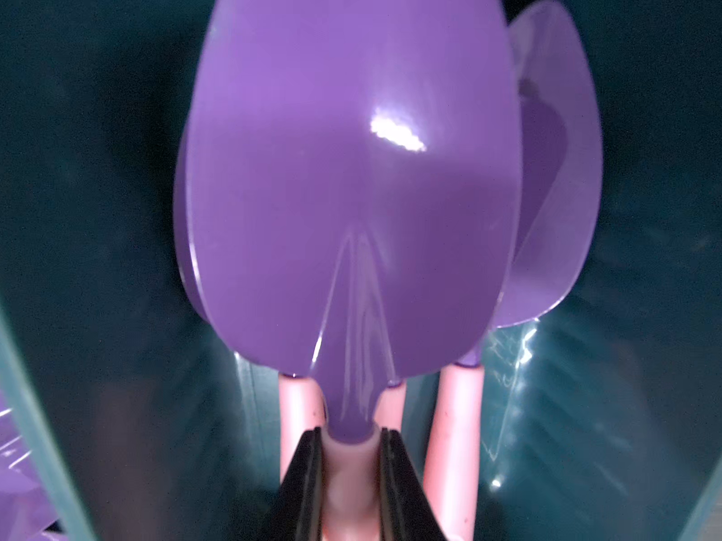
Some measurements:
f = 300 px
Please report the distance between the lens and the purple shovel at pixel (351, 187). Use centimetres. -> The camera is 6.5 cm from the purple shovel at pixel (351, 187).
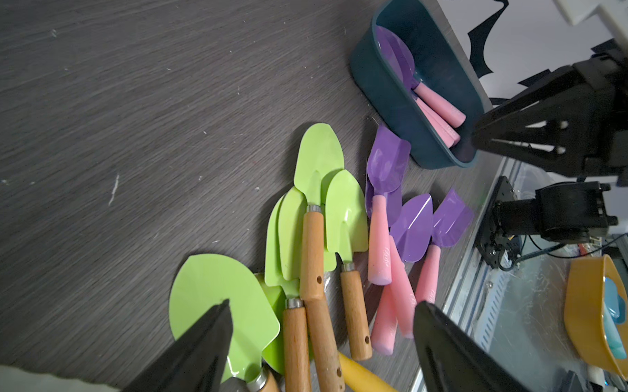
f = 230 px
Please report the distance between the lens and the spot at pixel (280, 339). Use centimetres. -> The camera is 21.3 cm from the spot at pixel (280, 339).
